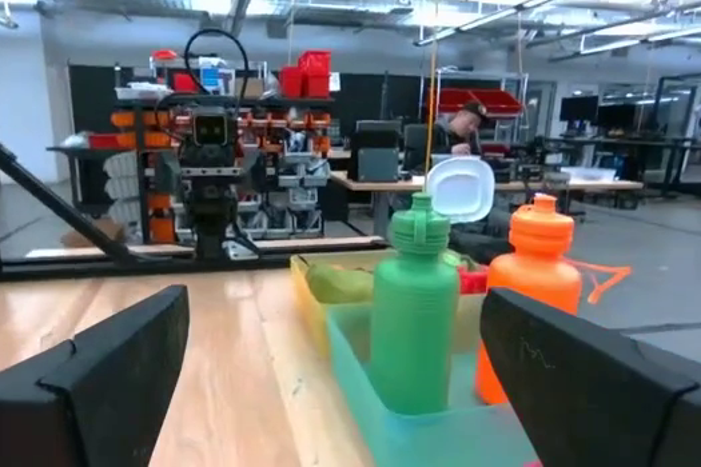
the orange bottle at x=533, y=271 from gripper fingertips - 31.2 cm
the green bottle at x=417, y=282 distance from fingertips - 25.2 cm
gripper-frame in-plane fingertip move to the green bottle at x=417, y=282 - 8.9 cm right, then 10.5 cm down
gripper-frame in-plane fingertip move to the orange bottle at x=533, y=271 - 19.0 cm right, then 10.3 cm down
